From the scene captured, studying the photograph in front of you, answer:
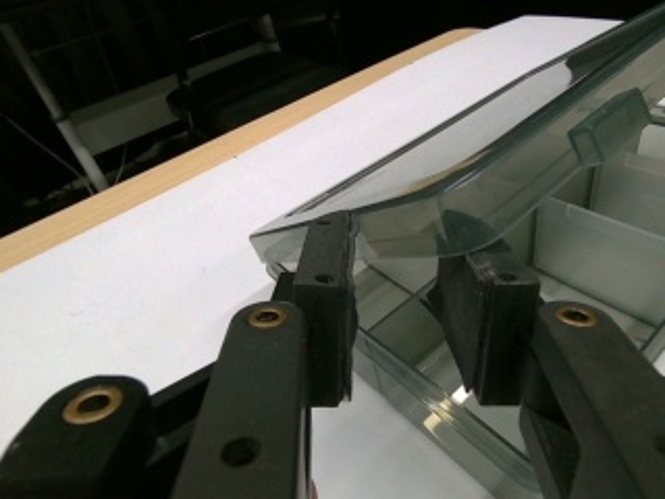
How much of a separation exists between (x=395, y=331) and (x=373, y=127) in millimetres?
233

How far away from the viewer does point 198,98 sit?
3.641ft

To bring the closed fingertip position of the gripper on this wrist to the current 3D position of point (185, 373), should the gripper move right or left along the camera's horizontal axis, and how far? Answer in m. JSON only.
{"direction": "left", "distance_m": 0.082}

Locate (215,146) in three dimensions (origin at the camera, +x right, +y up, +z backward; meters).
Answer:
(-0.111, 0.099, -0.441)

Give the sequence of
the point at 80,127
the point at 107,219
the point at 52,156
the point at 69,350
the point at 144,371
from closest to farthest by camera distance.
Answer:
the point at 144,371, the point at 69,350, the point at 107,219, the point at 80,127, the point at 52,156

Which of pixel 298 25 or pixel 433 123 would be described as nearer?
pixel 433 123

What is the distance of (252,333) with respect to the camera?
70 millimetres

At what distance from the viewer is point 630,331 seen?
6.61 inches

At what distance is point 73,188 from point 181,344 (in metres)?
1.85

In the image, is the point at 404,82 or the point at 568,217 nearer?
the point at 568,217

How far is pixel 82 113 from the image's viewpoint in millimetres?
1477

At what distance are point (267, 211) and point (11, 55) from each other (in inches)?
60.90

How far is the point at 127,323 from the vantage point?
237 millimetres

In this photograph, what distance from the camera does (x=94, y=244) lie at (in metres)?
0.30

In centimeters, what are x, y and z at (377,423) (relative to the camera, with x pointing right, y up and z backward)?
(1.7, -6.4, -16.5)

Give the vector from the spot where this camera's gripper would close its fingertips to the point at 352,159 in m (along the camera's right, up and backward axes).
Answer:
(-0.004, 0.066, -0.210)

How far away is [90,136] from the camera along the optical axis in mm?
1486

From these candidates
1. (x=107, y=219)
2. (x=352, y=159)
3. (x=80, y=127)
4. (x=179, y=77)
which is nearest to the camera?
(x=352, y=159)

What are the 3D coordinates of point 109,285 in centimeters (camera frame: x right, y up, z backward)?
(-12.6, -2.1, -26.4)

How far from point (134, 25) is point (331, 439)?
5.857 feet

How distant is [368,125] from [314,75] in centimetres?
90.2

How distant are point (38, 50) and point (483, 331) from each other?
159.9cm

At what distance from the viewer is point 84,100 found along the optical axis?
5.070ft

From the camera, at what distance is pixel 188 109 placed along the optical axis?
43.21 inches

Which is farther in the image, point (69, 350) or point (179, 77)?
point (179, 77)

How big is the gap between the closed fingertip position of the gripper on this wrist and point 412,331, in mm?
58

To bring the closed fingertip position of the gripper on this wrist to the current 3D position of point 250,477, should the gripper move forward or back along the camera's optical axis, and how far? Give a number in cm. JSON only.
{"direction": "back", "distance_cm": 6.4}
